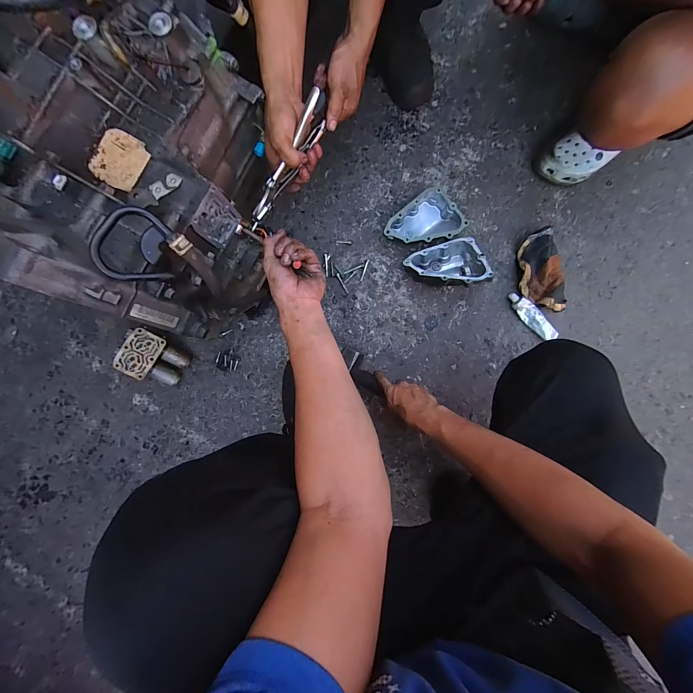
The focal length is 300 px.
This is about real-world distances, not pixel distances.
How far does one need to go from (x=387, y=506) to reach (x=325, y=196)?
0.646 m

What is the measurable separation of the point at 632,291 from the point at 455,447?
59.3 cm

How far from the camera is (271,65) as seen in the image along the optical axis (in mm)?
434

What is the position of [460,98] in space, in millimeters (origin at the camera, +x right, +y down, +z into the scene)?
(255, -557, 676)

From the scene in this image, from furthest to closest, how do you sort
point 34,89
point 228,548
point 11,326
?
1. point 11,326
2. point 34,89
3. point 228,548

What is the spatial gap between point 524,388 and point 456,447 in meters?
0.138

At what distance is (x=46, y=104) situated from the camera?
1.124ft

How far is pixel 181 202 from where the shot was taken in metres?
0.390

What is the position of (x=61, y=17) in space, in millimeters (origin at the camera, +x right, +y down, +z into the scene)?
(-324, -374, 342)

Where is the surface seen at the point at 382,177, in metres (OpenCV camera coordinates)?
(0.082, -0.386, 0.687)

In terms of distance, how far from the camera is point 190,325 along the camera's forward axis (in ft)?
1.446

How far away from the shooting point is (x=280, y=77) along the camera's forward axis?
0.440 metres

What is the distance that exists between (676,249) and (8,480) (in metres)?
1.569

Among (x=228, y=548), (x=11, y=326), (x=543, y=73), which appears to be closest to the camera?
(x=228, y=548)

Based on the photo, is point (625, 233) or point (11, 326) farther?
point (11, 326)

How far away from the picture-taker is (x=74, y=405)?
707 millimetres

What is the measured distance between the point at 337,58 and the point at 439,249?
0.362 m

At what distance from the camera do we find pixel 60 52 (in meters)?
0.339

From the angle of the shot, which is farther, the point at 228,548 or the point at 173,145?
the point at 173,145

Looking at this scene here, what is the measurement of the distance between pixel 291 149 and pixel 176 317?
306 mm

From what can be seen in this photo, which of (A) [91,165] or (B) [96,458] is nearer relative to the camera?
(A) [91,165]

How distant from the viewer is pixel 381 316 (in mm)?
690

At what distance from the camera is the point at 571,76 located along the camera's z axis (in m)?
0.641
